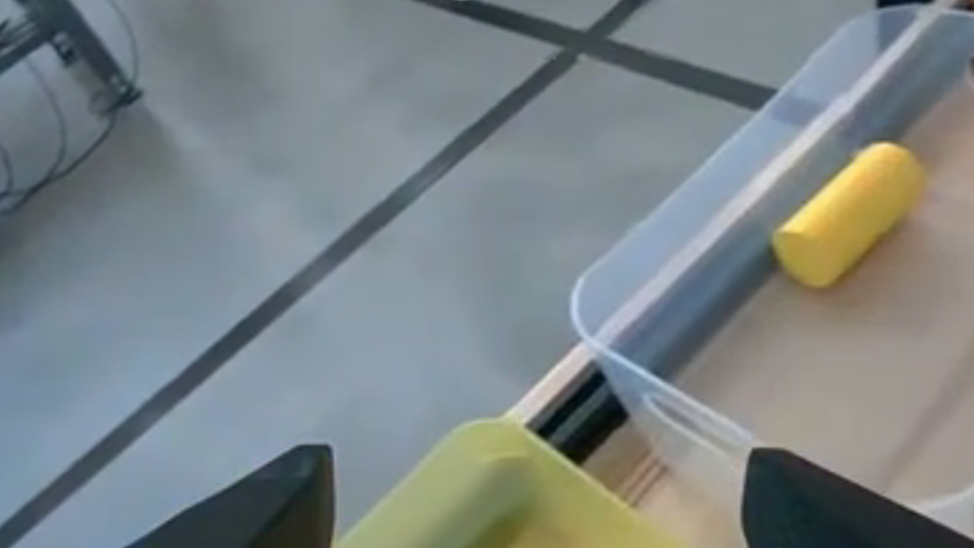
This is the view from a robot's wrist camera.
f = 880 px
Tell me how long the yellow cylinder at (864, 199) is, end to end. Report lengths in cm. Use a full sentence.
Lengthwise, the yellow cylinder at (864, 199) comes in at around 6.9 cm.

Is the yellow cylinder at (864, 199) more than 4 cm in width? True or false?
False

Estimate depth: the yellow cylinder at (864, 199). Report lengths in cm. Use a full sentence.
The yellow cylinder at (864, 199) has a depth from the camera of 35.5 cm.

